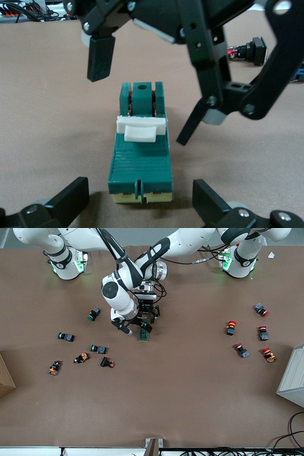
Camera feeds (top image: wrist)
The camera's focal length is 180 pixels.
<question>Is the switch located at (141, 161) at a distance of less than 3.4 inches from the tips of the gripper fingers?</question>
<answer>Yes.</answer>
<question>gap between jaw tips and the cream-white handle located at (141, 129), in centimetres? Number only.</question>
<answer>5.9</answer>
